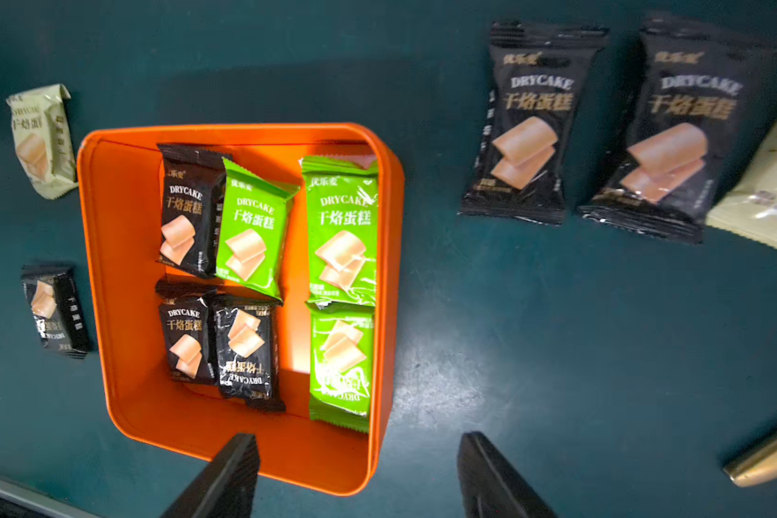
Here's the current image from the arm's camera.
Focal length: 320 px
Q1. To blur out the black cookie packet @ (47, 282) for privacy, which half of the image can stay sharp, right or left?
A) left
B) right
A1. B

Q2. From the camera's view, which side of the green cookie packet @ (257, 202) should I push, left or right, to slide it away from the black cookie packet @ (47, 282)?
A) left
B) right
A2. A

Q3. If the robot collected items in top-down order as shown in the photo, which of the black cookie packet @ (47, 282) or the green cookie packet @ (257, 202) would be collected earlier?
A) the black cookie packet
B) the green cookie packet
A3. B

Q4. If the green cookie packet @ (257, 202) slid sideways at a constant speed, which way, right or left, would get it out of the photo later?
A) left
B) right
A4. B

